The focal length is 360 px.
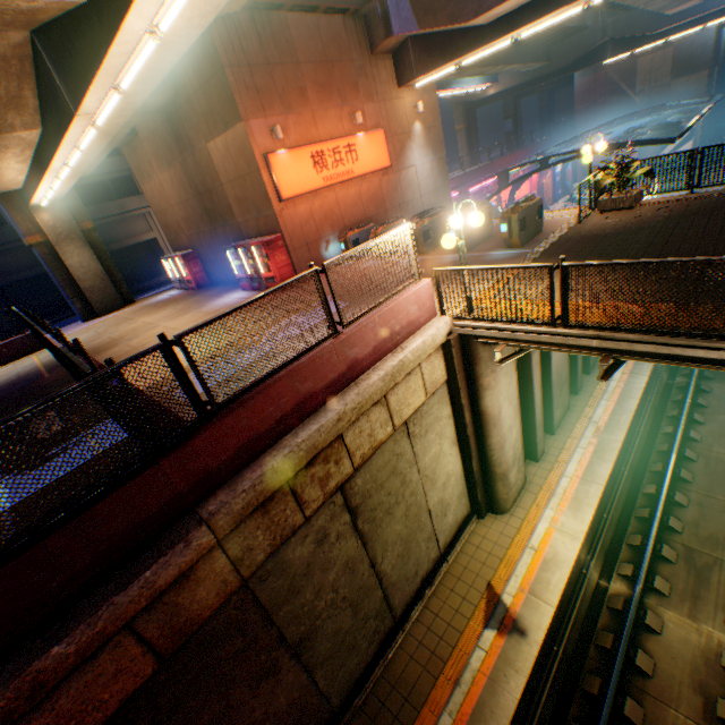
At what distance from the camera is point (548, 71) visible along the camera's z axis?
121 feet

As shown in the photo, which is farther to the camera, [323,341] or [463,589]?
[463,589]

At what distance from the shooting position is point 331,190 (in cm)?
1537

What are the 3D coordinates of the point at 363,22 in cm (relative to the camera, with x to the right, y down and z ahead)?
(2, -1434, 1527)

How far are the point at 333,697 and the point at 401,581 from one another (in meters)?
2.48

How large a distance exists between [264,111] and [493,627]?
16.8 m

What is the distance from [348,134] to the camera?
51.1ft

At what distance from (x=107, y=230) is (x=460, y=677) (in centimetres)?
3721

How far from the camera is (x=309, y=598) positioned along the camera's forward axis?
251 inches

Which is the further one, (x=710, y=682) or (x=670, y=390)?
(x=670, y=390)

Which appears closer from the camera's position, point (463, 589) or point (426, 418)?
point (426, 418)

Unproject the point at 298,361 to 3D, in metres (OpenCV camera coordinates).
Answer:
(-1.03, -0.01, 5.86)

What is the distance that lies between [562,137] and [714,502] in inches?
1856

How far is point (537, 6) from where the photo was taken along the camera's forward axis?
12.6m

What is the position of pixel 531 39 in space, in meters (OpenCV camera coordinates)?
(14.26, -27.23, 30.52)

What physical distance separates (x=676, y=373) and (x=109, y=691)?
1993 cm

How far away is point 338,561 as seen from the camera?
677 centimetres

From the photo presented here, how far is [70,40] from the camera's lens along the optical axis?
6.92 metres

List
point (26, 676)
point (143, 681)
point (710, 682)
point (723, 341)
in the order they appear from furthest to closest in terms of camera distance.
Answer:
point (710, 682) > point (723, 341) > point (143, 681) > point (26, 676)

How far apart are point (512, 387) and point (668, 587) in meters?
6.15

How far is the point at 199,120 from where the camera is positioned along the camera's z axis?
45.7 feet

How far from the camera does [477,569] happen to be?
30.6 feet

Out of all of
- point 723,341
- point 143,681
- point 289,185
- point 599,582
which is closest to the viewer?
point 143,681
